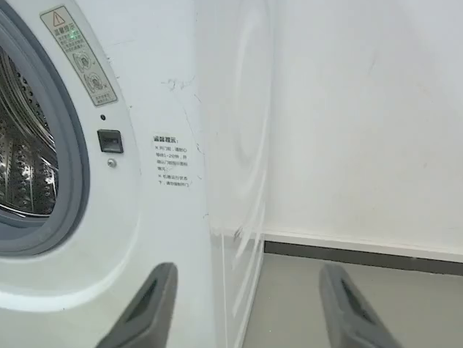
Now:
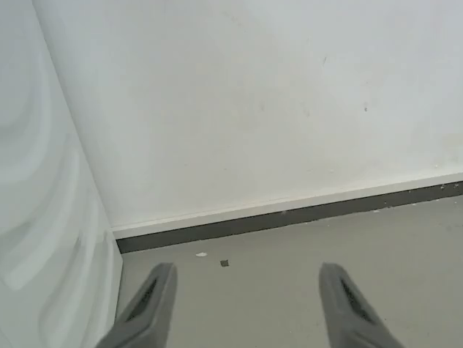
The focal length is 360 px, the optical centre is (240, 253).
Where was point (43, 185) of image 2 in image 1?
[252, 196]
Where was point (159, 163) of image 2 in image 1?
[321, 190]
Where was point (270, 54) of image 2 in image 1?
[448, 125]
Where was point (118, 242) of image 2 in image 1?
[265, 243]
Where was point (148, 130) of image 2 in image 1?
[322, 163]
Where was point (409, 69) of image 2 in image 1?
out of view
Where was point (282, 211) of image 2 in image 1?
[413, 257]
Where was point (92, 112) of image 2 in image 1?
[284, 140]
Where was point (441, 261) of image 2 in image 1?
out of view
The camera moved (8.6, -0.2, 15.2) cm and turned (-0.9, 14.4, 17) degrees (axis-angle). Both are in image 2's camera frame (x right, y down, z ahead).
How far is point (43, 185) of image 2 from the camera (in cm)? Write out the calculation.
In image 1: (252, 196)
Lens distortion: small
With the camera's turn undone = (252, 196) rotated by (0.9, -14.4, -17) degrees = (143, 201)
Shift in x = 143 - 43 = 100 px
Pixels from centre = 143 - 240 = -97 px
Depth = (focal length * move right - pixels from centre * move ahead) / shift = (360 * 8.6 - (-97) * 15.2) / 100 = (3096 - (-1474.4)) / 100 = 4570.4 / 100 = 45.7 cm
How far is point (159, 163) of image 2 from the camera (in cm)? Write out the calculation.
In image 1: (321, 190)
Lens distortion: small
With the camera's turn undone = (321, 190) rotated by (0.9, -14.4, -17) degrees = (208, 178)
Shift in x = 208 - 159 = 49 px
Pixels from centre = 208 - 240 = -32 px
Depth = (focal length * move right - pixels from centre * move ahead) / shift = (360 * 8.6 - (-32) * 15.2) / 49 = (3096 - (-486.4)) / 49 = 3582.4 / 49 = 73.1 cm
